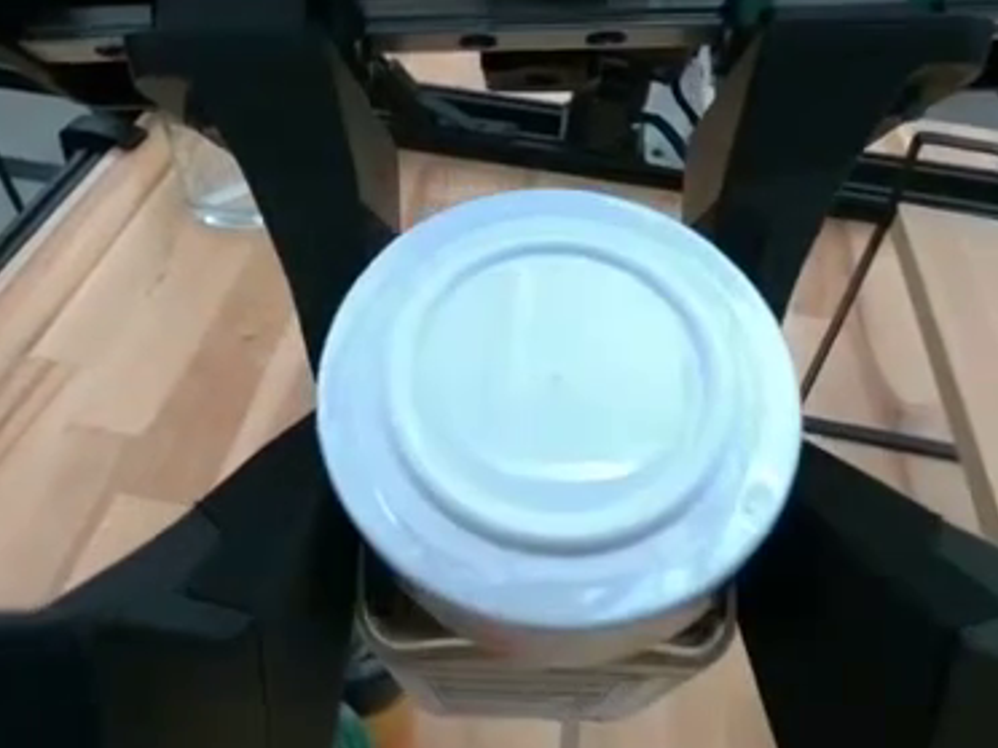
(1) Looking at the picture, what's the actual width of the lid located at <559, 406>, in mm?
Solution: 44 millimetres.
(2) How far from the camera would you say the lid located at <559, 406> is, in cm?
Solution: 8.0 centimetres.
